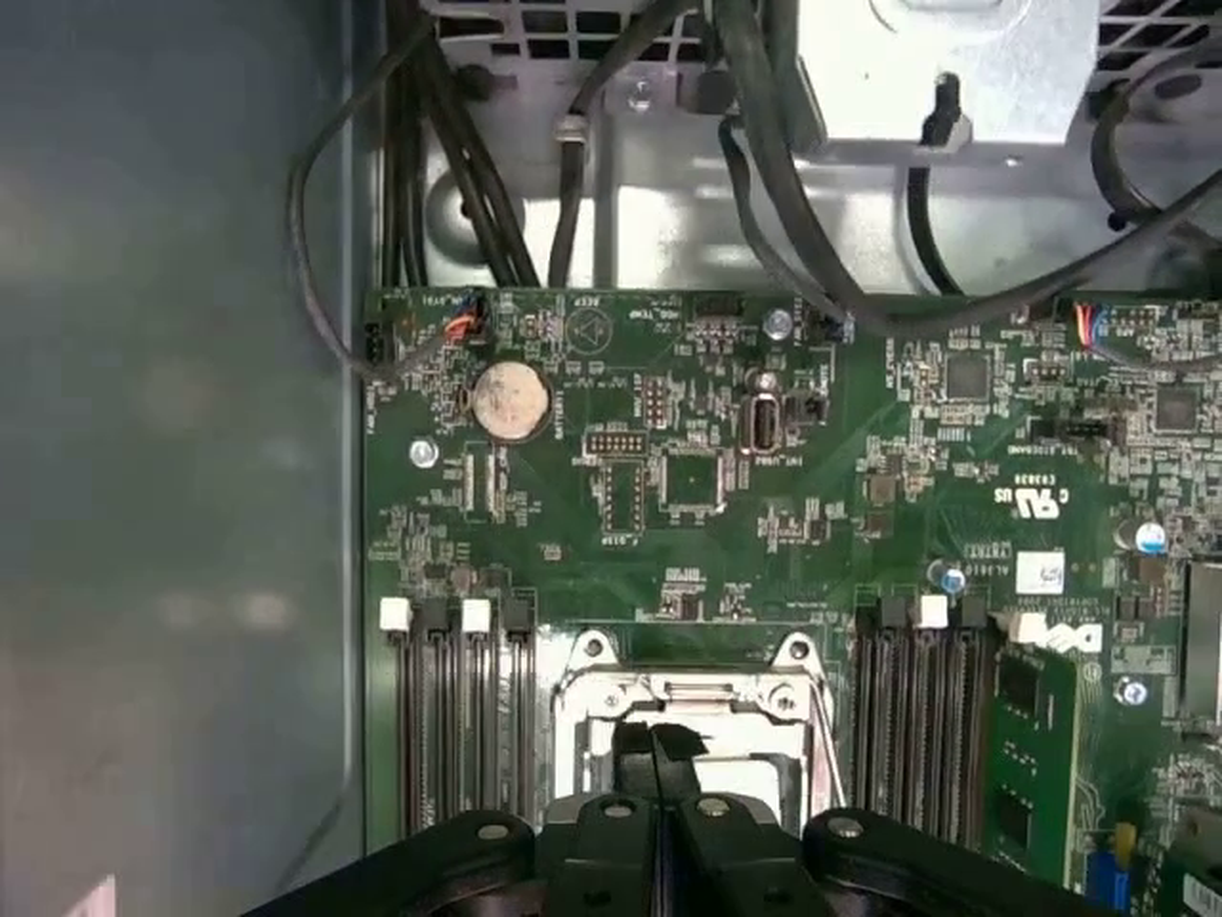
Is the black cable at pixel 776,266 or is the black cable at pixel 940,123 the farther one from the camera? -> From the camera's viewpoint, the farther of the black cable at pixel 776,266 and the black cable at pixel 940,123 is the black cable at pixel 776,266.
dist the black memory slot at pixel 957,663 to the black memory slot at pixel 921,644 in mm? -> Between the black memory slot at pixel 957,663 and the black memory slot at pixel 921,644, the distance is 16 millimeters.
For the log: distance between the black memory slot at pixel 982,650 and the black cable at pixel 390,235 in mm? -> The black memory slot at pixel 982,650 and the black cable at pixel 390,235 sit about 198 millimeters from each other.
